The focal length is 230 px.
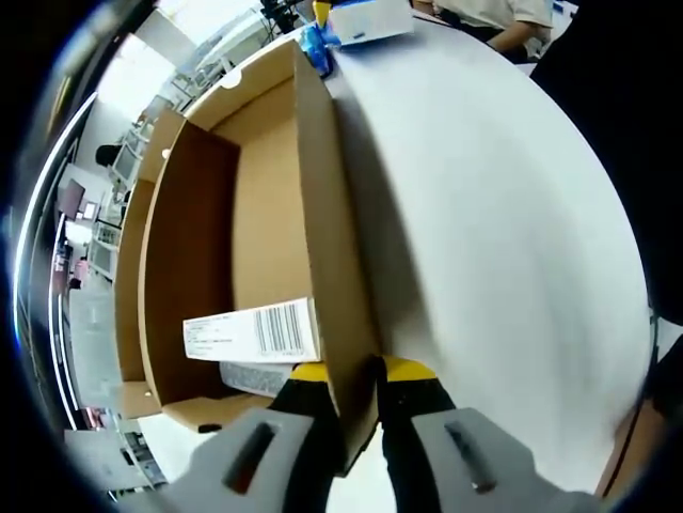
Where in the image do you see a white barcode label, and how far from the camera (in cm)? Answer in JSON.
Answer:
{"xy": [254, 331], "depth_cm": 10.0}

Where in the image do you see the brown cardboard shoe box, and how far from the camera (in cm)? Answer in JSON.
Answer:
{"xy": [267, 214], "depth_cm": 18.8}

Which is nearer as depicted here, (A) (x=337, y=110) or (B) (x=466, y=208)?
(B) (x=466, y=208)

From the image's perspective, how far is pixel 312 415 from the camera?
6.0 cm

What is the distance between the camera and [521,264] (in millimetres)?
122

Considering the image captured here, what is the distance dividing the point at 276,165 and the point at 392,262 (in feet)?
0.478

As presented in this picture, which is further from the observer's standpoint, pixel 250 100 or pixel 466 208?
pixel 250 100

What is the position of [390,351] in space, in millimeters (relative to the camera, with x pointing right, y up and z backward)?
(23, -61, -141)

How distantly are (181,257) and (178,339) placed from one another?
70 mm

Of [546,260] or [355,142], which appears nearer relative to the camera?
[546,260]

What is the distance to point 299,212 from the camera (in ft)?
0.583

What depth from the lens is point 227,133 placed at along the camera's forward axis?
20.3cm

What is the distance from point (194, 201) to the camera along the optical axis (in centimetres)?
17.3

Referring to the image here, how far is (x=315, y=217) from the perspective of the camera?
0.092 meters

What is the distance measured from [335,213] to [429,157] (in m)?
0.095

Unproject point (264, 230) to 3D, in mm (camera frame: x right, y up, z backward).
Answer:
(-80, 26, -186)

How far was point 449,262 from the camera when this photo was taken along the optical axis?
0.139 m

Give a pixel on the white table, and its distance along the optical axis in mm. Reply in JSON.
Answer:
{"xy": [502, 214], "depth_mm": 132}

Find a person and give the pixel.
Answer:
(502,16)

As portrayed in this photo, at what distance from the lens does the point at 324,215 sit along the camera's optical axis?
104 millimetres

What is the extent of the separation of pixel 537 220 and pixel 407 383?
0.141m
